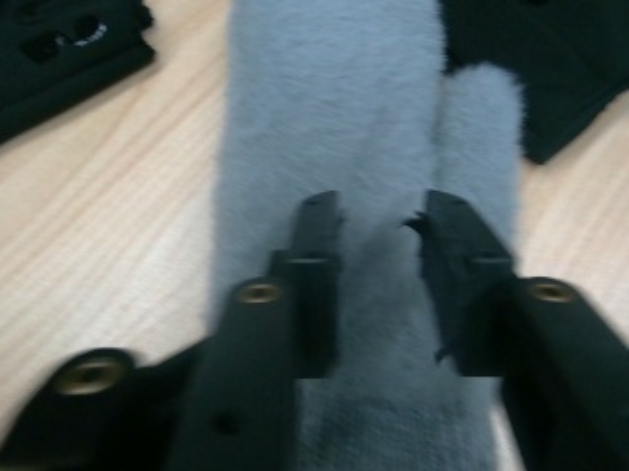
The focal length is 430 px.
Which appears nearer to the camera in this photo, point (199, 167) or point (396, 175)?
point (396, 175)

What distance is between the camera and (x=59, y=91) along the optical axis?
0.542 ft

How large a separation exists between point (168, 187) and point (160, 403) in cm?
10.8

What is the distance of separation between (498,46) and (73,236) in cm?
16.7

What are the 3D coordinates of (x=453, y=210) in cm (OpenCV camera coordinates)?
(3.2, -0.6, 9.5)

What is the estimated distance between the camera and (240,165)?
0.143 meters

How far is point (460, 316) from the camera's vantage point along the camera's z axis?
3.04 inches

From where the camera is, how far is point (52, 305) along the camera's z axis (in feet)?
0.487

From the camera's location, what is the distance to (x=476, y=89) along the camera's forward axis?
0.485 feet

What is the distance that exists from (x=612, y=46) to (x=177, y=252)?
0.179 meters

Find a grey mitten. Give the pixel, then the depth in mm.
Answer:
(350, 126), 140 mm

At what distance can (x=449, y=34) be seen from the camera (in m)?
0.156

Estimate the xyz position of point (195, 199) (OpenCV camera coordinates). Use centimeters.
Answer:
(-4.2, -1.3, 15.7)

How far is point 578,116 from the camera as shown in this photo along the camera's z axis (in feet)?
0.478

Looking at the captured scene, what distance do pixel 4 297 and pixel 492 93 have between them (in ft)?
0.590

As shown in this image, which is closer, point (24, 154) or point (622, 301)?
point (622, 301)

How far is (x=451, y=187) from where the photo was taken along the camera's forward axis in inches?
5.30

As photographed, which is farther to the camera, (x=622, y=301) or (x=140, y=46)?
(x=140, y=46)
